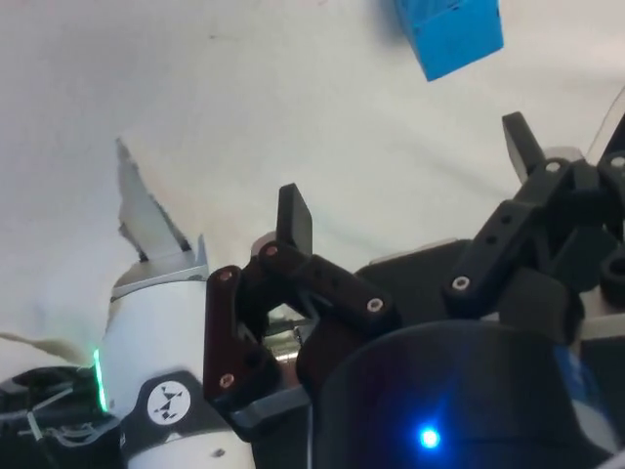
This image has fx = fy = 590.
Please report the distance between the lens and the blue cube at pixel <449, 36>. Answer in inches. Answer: 13.4 inches.
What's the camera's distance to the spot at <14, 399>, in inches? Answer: Maybe 28.7 inches.
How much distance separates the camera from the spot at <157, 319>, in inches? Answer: The camera is 21.5 inches from the spot at <157, 319>.
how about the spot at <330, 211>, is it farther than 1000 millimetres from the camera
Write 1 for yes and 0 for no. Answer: 0
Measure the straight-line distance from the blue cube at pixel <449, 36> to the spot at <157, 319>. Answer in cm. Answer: Looks like 35.5 centimetres.
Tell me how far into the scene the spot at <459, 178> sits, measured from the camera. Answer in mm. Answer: 559 millimetres.
